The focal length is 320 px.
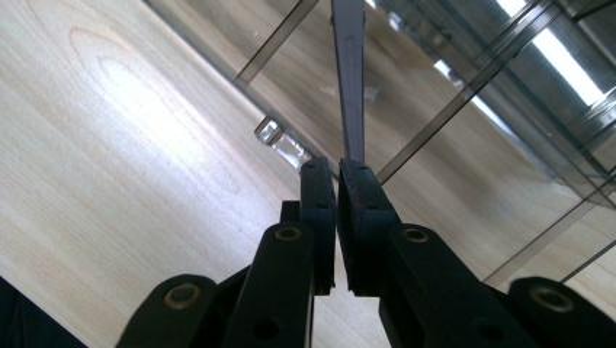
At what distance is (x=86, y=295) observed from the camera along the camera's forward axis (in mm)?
185

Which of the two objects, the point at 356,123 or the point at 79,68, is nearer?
the point at 356,123

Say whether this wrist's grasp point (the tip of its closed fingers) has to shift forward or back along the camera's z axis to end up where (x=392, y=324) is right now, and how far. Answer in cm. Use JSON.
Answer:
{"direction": "back", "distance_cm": 4.2}

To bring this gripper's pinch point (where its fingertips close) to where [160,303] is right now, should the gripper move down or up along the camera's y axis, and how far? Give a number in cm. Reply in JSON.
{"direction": "down", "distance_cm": 1.6}

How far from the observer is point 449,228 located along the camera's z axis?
17.7 cm

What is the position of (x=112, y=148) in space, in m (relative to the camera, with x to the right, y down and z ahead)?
(-0.109, -0.014, 0.175)

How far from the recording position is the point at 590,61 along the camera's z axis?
163 millimetres

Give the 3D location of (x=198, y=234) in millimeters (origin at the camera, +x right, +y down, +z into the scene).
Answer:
(-62, 35, 180)

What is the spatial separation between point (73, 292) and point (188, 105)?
0.131 m

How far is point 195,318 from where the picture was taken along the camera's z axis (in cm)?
5.2

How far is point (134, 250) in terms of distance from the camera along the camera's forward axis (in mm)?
181

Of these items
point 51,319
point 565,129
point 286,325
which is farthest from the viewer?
point 51,319

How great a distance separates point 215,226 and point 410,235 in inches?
5.18

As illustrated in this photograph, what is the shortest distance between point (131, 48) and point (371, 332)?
0.687 ft

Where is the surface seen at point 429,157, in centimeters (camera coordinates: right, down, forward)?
(6.7, -0.9, 17.2)

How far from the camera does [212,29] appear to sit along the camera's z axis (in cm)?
16.7

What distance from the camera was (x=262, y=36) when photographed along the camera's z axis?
16.7 cm

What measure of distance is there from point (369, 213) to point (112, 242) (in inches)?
6.64

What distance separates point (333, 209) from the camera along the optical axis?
0.077m

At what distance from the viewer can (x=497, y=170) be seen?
6.77 inches

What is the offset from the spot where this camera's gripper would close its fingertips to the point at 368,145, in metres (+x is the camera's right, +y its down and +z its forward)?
(0.024, -0.022, 0.060)

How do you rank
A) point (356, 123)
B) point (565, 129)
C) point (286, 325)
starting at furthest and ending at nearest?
point (565, 129) > point (356, 123) > point (286, 325)

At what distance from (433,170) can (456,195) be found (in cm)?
1.9

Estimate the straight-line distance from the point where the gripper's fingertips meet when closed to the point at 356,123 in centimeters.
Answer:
3.6

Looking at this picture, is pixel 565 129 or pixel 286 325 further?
pixel 565 129

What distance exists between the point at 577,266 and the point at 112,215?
266 mm

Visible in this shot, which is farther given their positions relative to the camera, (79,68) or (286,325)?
(79,68)
